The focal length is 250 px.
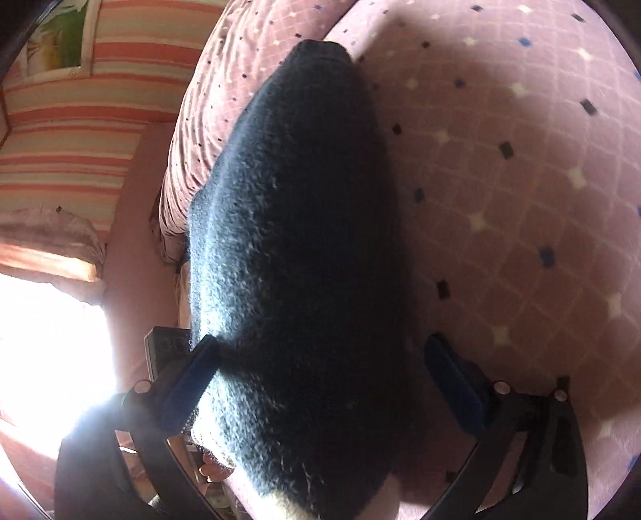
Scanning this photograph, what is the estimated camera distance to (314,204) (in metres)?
0.109

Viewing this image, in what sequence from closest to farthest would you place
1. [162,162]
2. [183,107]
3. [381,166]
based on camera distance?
[381,166] → [183,107] → [162,162]

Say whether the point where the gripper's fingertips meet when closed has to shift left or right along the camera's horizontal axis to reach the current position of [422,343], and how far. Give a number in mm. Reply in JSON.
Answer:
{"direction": "right", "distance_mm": 48}

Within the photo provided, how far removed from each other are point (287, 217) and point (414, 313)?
0.248 feet

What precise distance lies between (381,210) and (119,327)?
1284 millimetres

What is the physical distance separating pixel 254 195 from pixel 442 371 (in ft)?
0.380

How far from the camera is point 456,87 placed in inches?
3.61

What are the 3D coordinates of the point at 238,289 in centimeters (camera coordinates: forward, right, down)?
(10.6, -3.7, 1.2)

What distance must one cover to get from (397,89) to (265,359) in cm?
17.4

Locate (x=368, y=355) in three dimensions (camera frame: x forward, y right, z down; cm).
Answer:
(9.9, 2.0, 3.9)

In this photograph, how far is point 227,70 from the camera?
11.95 inches

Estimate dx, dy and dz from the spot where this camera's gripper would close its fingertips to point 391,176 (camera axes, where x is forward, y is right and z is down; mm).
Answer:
(4, 40, -87)

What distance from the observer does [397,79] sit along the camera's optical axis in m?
0.128

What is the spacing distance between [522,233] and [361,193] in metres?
0.077

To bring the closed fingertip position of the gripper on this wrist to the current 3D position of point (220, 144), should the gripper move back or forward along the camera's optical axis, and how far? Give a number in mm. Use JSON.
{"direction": "forward", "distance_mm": 304}

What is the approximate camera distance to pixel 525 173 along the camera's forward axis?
69mm

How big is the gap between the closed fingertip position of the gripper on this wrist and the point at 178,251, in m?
1.056

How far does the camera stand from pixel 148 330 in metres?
0.933

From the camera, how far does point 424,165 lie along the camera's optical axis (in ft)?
0.374

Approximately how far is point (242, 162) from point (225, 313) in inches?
3.14

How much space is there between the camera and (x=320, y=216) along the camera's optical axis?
0.108 meters

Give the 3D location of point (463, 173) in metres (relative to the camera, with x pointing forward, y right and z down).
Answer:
(0.095, 0.066, -0.041)

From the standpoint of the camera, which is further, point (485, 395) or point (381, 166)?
point (381, 166)

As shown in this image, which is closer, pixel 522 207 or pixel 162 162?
pixel 522 207

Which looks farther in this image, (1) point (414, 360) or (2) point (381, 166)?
(2) point (381, 166)

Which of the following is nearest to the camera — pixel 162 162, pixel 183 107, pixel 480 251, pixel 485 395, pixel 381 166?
pixel 485 395

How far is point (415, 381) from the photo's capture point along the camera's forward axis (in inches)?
4.17
